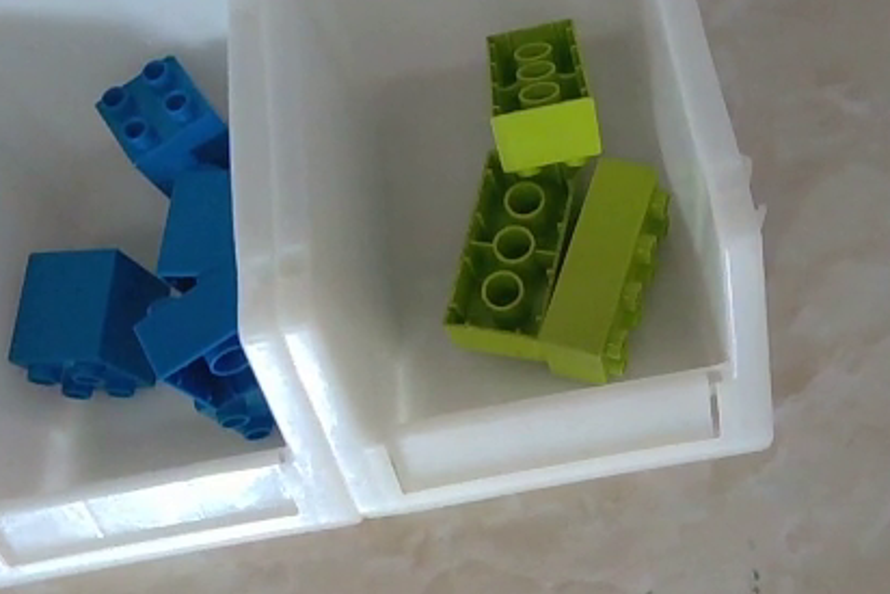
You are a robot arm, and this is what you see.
Input: If the camera pans right, will the green brick seen at x=623, y=221 drift toward the middle of the frame?
Output: yes
Input: If a waterline drawn on the image rose steadily from its bottom edge, which of the green brick seen at x=623, y=221 or the lime green lego seen at x=545, y=124 would it reach last?
Output: the lime green lego
